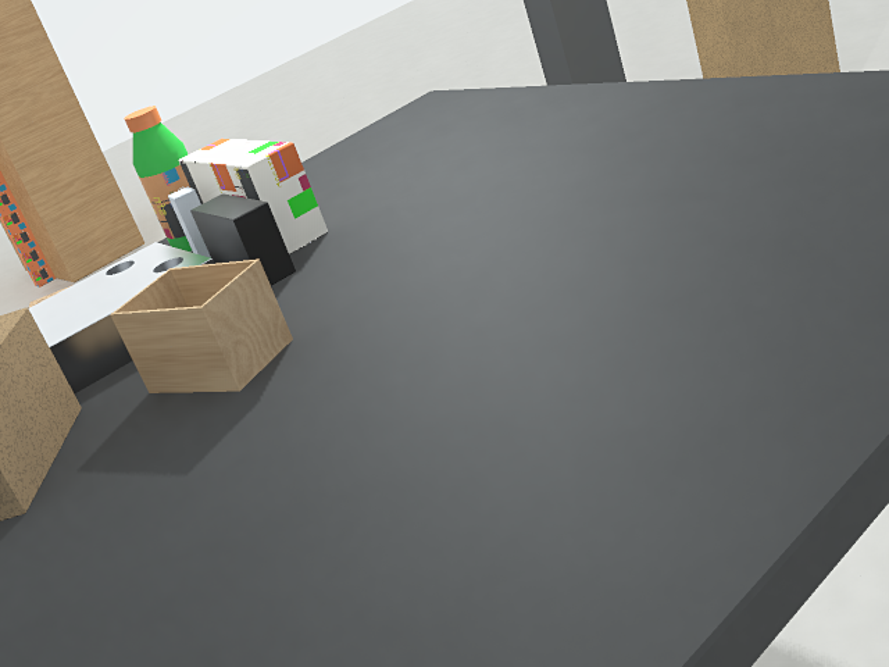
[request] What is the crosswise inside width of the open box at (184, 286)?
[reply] 6.0 cm
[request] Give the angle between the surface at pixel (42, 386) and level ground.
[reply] 90°
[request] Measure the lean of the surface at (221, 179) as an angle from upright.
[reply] 0°
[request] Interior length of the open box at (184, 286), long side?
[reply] 7.8 cm
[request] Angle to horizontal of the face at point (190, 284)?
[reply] 90°
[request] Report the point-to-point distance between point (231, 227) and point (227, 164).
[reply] 8.6 cm
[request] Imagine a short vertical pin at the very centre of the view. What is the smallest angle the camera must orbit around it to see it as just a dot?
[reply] 65°
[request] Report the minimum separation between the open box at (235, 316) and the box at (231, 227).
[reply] 7.9 cm
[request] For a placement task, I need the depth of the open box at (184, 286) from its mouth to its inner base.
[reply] 6.0 cm
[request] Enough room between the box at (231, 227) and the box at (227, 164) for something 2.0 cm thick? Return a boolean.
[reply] False
